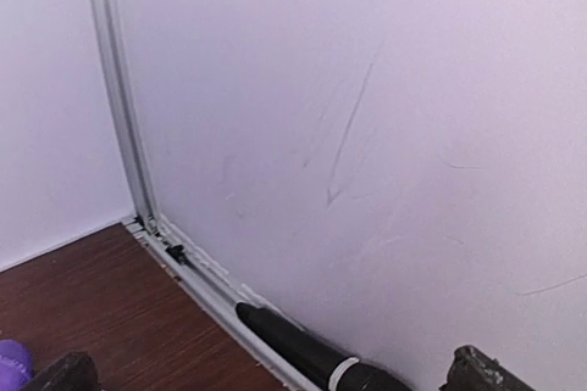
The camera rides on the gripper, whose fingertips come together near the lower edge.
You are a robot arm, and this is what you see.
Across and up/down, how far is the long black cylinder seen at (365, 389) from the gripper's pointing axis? 0.081 metres to the right and 0.209 metres down
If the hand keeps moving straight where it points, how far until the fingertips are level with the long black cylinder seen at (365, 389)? 0.136 metres
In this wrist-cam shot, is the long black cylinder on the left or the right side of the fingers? right
